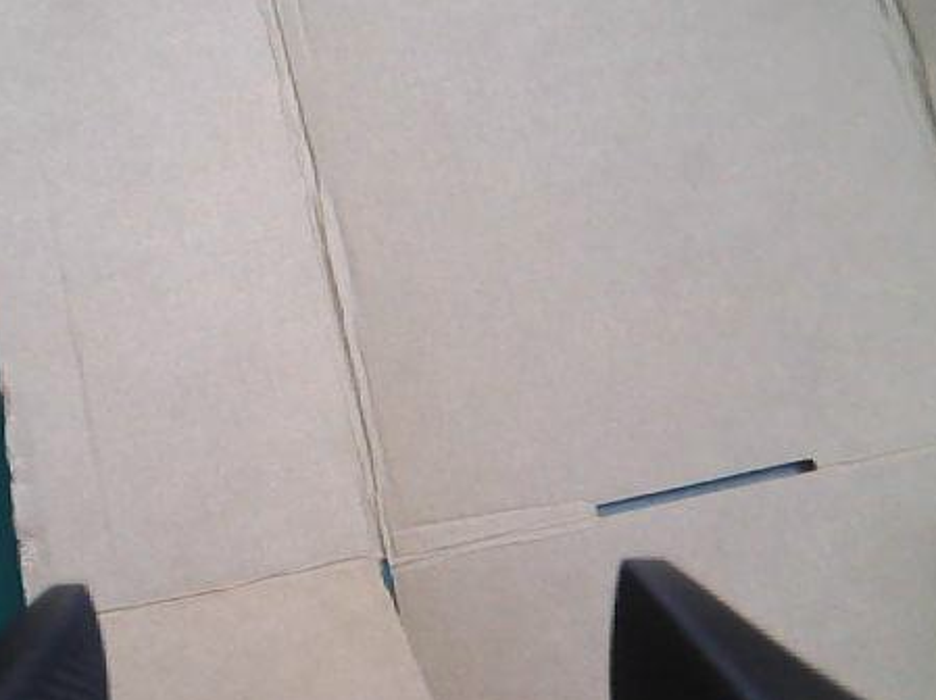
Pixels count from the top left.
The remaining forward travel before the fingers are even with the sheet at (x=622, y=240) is 8.0in.
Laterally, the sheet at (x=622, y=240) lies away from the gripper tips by 3.3in to the right.
